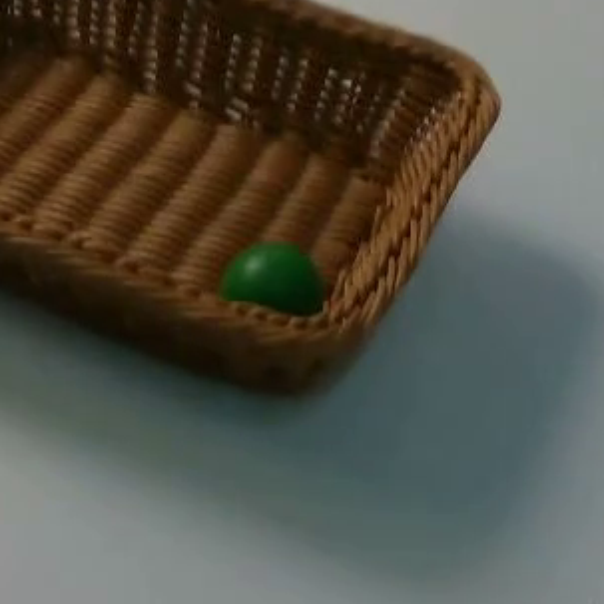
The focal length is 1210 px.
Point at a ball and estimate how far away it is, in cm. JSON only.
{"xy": [274, 278], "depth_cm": 49.1}
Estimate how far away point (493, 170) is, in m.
0.594
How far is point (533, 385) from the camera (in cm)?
51.4
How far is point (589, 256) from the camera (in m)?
0.562
